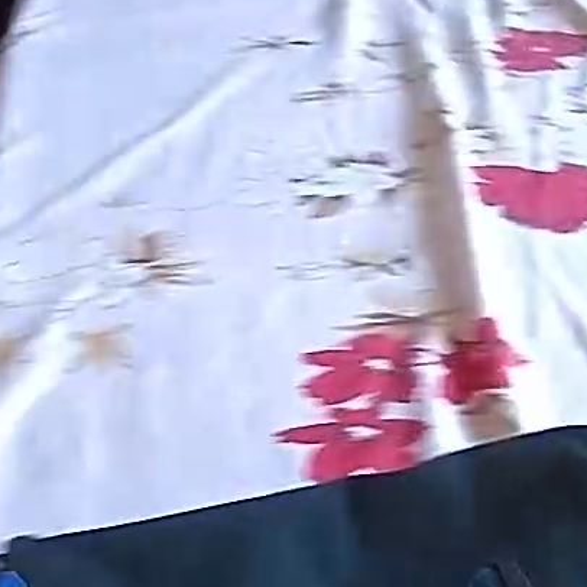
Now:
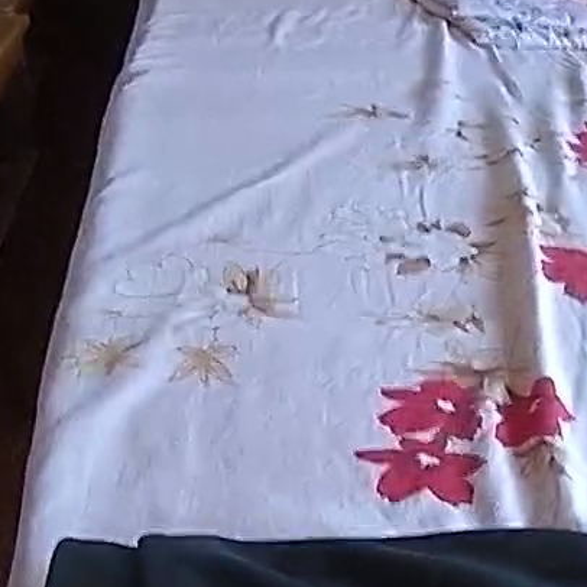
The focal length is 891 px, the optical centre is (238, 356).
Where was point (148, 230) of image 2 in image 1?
[35, 204]
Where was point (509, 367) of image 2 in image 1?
[447, 310]
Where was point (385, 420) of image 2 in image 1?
[310, 389]
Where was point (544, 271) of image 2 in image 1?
[477, 194]
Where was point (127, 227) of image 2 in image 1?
[13, 204]
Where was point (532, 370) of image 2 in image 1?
[472, 311]
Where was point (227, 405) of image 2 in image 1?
[131, 393]
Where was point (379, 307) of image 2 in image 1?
[295, 258]
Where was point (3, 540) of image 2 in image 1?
out of view
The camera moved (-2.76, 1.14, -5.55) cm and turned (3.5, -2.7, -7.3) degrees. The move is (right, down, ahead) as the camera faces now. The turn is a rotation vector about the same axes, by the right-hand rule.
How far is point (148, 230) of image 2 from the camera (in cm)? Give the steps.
In image 1: (35, 204)
Lens distortion: too large to triangulate
Depth by eye ≈ 60.0 cm
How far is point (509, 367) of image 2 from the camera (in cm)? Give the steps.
In image 1: (447, 310)
Lens distortion: too large to triangulate
Depth by eye ≈ 47.6 cm
